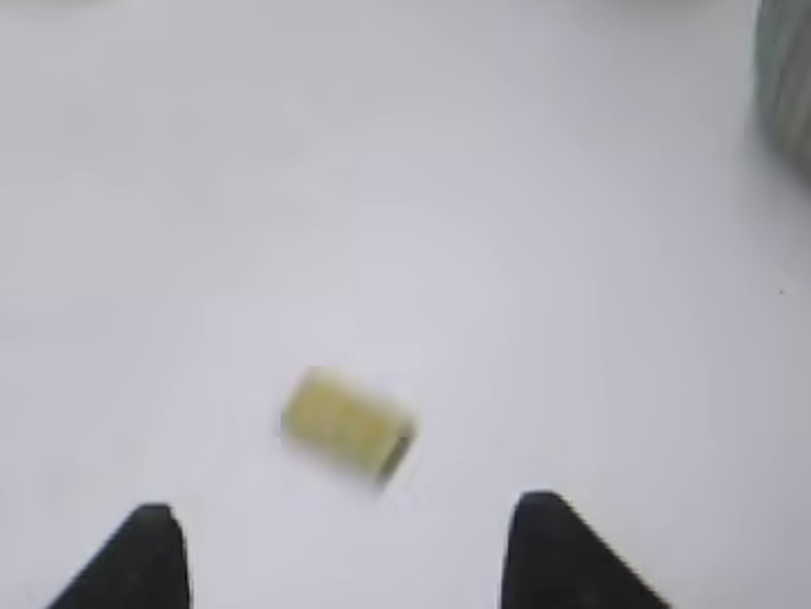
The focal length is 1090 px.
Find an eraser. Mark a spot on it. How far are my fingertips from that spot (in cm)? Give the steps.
Where the fingertips would meet: at (346, 590), depth ~ 12.1 cm
Eraser: at (348, 427), depth ~ 30.8 cm
Ahead = object depth - fingertip depth = 30.8 - 12.1 = 18.7 cm
Right of the fingertips ~ -0.1 cm
Down from the fingertips ~ -0.7 cm
Distance = sqrt(ahead**2 + right**2 + down**2) = sqrt(18.7**2 + (-0.1)**2 + (-0.7)**2) = 18.7 cm
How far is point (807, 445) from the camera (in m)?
0.29
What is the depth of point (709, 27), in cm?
32.4
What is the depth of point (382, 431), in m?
0.31
